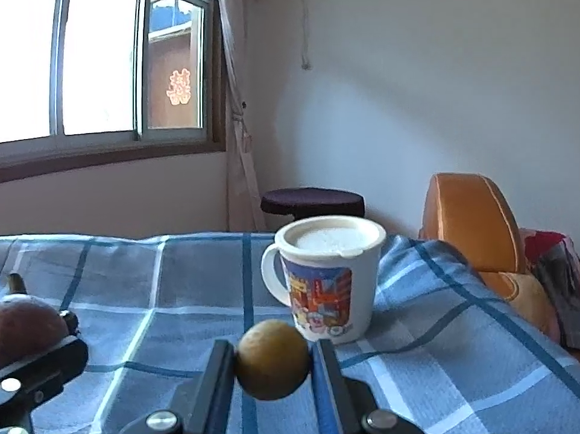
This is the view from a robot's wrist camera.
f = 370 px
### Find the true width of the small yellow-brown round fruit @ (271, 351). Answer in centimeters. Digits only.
2.6

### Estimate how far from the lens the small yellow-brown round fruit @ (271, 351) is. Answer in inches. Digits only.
4.5

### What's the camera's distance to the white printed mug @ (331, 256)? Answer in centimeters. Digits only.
28.7

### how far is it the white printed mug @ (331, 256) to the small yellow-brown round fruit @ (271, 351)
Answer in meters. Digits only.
0.183

